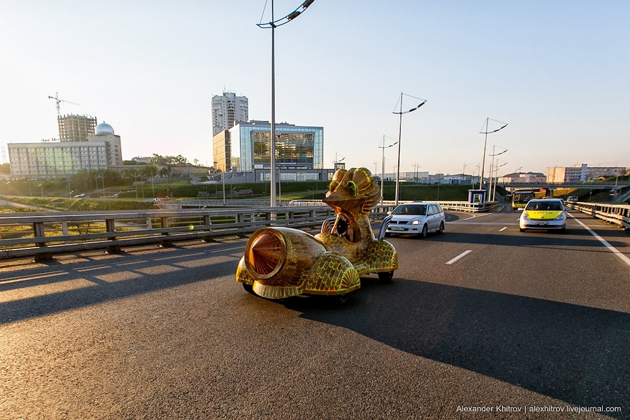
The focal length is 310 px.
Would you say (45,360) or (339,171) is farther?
(339,171)

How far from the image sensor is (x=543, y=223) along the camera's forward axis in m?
14.1

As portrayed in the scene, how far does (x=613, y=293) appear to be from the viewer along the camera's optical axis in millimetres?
5472

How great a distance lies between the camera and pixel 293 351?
11.0ft

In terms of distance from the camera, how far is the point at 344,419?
2.31 m

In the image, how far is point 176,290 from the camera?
218 inches

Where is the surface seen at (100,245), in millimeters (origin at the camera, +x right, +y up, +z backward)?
(-5992, -994, -8579)

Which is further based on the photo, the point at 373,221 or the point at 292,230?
the point at 373,221

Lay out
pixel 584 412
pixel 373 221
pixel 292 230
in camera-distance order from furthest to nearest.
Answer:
1. pixel 373 221
2. pixel 292 230
3. pixel 584 412

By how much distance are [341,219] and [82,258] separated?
22.8 ft

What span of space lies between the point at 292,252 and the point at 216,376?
190 cm

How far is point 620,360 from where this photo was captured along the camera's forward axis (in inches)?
126

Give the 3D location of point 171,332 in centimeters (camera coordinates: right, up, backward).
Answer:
(-179, -153, -383)

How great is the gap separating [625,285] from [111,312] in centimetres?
913

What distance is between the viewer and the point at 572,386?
2.75 metres

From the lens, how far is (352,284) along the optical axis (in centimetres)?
478

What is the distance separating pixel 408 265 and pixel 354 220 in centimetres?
264

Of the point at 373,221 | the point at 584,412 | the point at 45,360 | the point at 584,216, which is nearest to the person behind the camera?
the point at 584,412

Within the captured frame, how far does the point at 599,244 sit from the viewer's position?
1096 centimetres

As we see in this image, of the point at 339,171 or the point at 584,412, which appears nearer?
the point at 584,412

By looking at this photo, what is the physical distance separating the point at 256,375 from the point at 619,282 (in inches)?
294

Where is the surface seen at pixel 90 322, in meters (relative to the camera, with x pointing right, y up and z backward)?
(-3.02, -1.51, -4.14)

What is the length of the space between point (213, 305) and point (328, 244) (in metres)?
2.12
